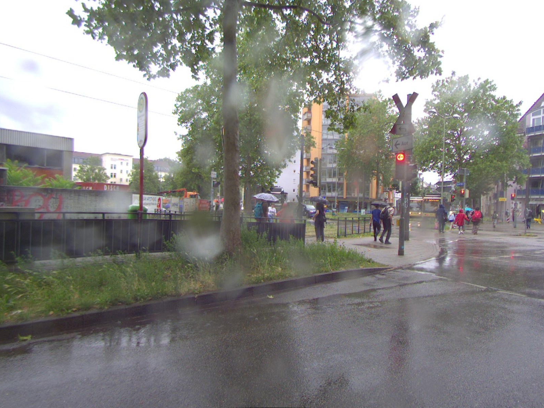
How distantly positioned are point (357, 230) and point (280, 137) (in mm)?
15017

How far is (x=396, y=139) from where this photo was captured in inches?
423

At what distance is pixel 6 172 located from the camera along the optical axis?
15.4m

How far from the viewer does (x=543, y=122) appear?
44.5m

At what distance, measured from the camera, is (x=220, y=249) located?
6.92 metres

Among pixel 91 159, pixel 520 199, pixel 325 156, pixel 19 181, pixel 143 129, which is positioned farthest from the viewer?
pixel 325 156

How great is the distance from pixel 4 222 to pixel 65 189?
11604 millimetres

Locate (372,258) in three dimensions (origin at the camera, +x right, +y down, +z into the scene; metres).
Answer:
(2.70, 1.40, 8.96)

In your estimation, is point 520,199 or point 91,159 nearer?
point 520,199

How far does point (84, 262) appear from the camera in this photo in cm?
551

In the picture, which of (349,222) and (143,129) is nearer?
(143,129)

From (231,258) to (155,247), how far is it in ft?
6.68

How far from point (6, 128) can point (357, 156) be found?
4229 cm

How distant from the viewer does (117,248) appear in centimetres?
705

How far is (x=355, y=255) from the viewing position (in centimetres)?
882

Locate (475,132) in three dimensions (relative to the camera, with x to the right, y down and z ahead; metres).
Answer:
(20.92, -7.02, 34.40)

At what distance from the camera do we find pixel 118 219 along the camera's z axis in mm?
7032

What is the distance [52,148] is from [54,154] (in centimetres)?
288

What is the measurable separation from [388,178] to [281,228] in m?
3.81

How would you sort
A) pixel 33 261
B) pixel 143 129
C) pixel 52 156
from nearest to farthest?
pixel 33 261
pixel 143 129
pixel 52 156

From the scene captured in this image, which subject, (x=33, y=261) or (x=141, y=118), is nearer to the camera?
(x=33, y=261)

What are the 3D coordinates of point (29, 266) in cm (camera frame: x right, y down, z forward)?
(-388, 97, 537)

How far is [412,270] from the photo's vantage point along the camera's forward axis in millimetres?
7754
